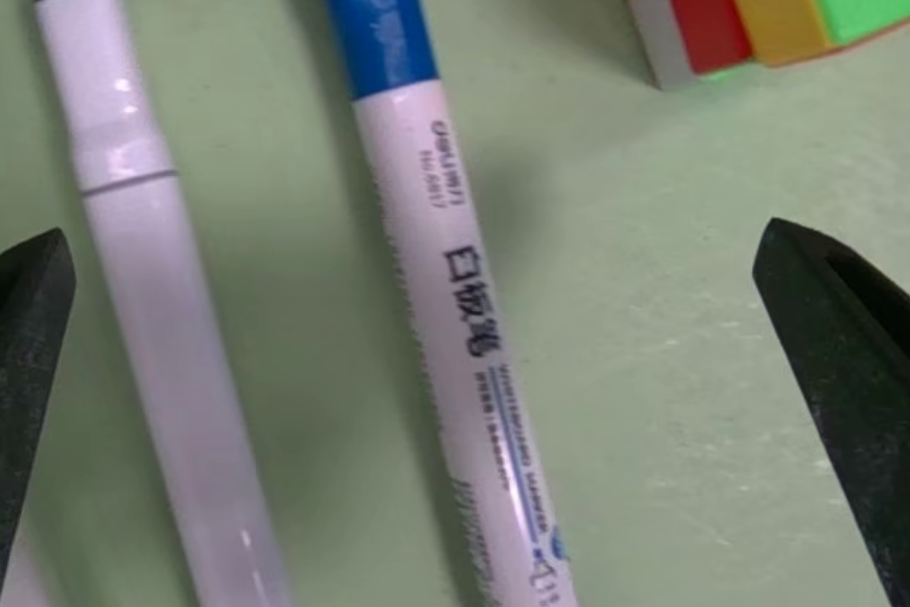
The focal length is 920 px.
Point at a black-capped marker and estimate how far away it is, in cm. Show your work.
Position in the image: (155, 340)
Endpoints: (137, 385), (228, 358)
Size in pixels = sqrt((228 - 137)^2 + (385 - 358)^2) = 95 px
True size: about 1.6 cm
Depth = focal length * true size / size in pixels = 920 * 1.6 / 95 = 15.5 cm
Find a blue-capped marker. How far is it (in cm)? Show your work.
Position in the image: (447, 299)
Endpoints: (399, 275), (484, 252)
Size in pixels = sqrt((484 - 399)^2 + (275 - 252)^2) = 88 px
True size: about 1.5 cm
Depth = focal length * true size / size in pixels = 920 * 1.5 / 88 = 15.7 cm
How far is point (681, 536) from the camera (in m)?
0.178
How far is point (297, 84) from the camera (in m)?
0.165
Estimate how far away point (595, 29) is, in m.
0.167
